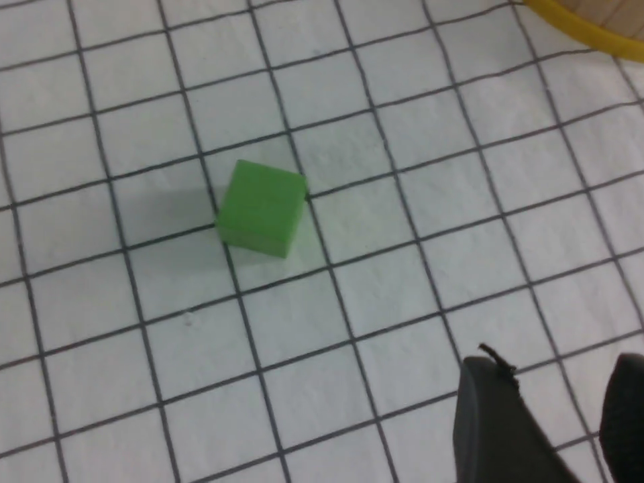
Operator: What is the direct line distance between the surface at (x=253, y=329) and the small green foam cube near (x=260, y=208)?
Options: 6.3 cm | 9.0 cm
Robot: 6.3 cm
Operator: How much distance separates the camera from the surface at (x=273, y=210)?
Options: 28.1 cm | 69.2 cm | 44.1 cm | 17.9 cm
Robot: 28.1 cm
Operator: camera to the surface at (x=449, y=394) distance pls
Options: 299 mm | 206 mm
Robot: 299 mm
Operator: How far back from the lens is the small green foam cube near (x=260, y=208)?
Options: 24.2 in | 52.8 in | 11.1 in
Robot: 11.1 in
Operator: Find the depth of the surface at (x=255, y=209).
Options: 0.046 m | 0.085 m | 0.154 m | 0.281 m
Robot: 0.281 m
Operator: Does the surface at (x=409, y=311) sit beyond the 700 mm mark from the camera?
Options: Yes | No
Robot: No
